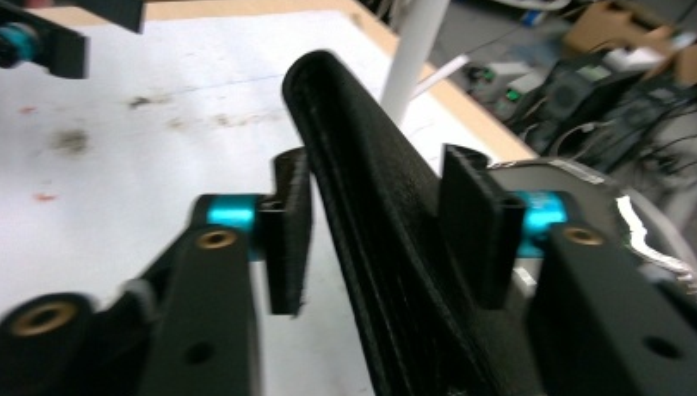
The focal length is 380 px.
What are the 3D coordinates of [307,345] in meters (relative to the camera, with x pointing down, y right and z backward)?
(0.085, -0.024, -0.216)

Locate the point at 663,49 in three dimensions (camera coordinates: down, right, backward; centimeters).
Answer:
(-75.6, 159.7, -189.0)

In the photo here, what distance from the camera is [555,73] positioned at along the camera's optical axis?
1.359 meters

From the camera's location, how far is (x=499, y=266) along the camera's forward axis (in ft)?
0.279

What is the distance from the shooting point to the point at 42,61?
17.4 centimetres

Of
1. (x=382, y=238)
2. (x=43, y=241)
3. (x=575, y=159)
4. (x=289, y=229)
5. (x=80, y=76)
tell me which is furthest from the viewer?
(x=575, y=159)

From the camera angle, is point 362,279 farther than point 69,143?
No

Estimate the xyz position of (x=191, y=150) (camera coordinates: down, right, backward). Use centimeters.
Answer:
(-3.8, -12.5, -29.8)

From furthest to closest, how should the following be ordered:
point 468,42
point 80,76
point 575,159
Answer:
point 468,42 > point 575,159 > point 80,76

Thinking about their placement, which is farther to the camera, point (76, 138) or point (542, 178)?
point (76, 138)

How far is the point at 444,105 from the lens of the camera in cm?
41.7

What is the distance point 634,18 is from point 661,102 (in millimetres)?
1256

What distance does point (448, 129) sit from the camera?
38.5cm

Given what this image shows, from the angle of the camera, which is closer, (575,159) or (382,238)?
(382,238)

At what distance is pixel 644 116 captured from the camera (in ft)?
4.369

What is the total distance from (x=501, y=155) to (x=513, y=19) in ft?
8.782

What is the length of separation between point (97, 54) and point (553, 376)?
1.431ft

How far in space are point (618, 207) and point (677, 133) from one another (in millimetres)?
2209

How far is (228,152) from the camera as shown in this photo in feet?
0.999

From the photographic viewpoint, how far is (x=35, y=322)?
5.6 centimetres

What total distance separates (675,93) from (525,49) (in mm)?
1076

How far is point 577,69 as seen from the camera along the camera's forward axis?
1.304 metres

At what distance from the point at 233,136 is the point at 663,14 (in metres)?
3.357
